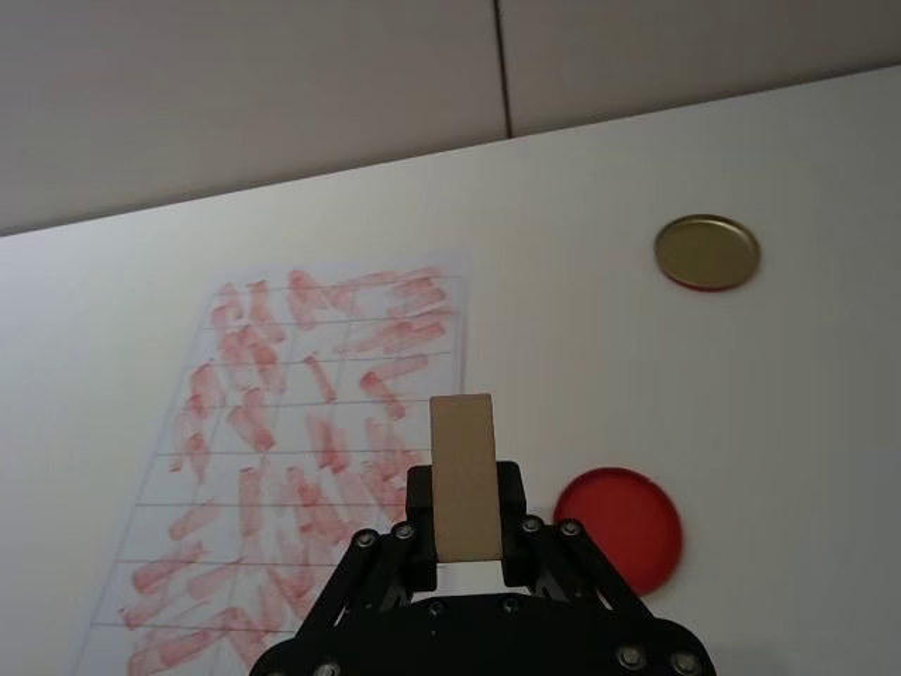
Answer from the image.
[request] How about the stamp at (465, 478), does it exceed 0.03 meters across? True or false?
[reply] False
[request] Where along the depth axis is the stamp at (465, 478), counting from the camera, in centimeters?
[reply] 15.6 centimeters
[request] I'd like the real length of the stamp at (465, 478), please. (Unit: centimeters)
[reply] 4.7 centimeters
